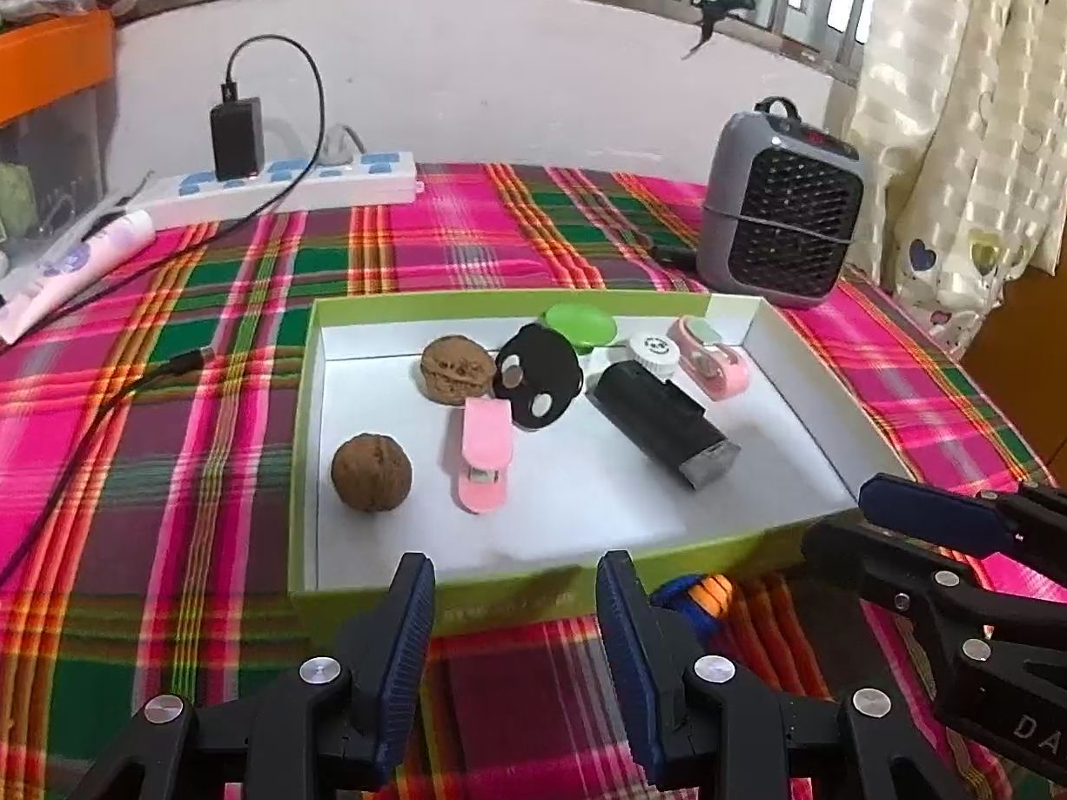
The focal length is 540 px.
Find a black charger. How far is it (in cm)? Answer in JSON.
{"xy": [237, 136], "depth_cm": 34.0}
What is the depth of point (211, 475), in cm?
18.9
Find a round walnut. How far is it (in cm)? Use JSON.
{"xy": [372, 471], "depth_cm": 17.4}
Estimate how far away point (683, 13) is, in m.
0.46
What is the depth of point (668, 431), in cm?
21.3
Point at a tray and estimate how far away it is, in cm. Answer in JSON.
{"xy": [506, 597], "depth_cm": 14.3}
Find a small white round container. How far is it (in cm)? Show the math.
Location: (654, 353)
Opposite edges: (634, 334), (677, 369)
Span in pixels = sqrt((677 - 634)**2 + (369 - 334)**2) = 55 px
Actual span ~ 2.7 cm
Distance from the camera = focal length * actual span / span in pixels = 540 * 2.7 / 55 = 26.5 cm
